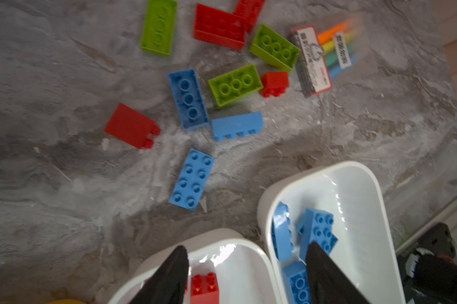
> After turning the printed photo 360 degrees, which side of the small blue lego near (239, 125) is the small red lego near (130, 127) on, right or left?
left
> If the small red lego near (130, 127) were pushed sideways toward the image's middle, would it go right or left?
right
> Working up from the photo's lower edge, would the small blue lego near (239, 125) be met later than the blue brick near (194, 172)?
yes
